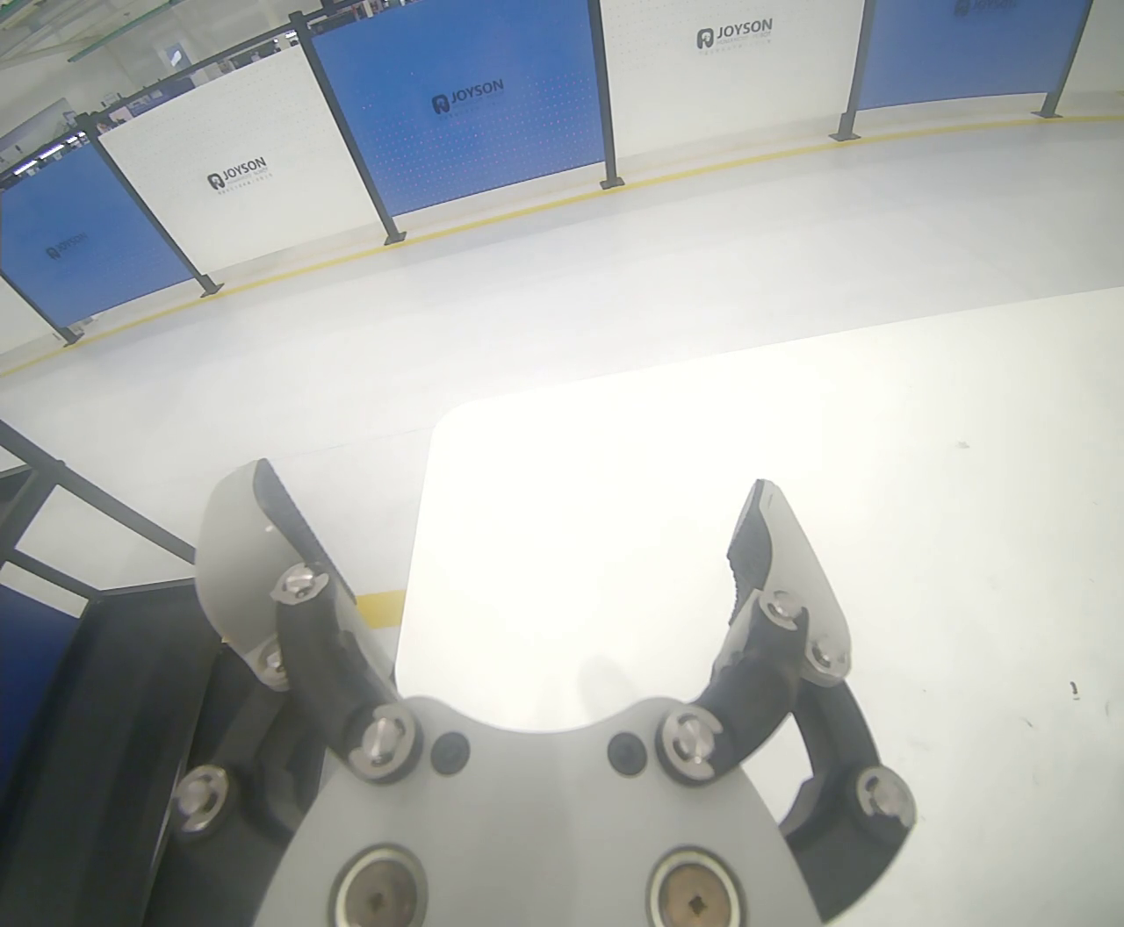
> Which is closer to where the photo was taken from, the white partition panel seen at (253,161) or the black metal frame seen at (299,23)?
black metal frame
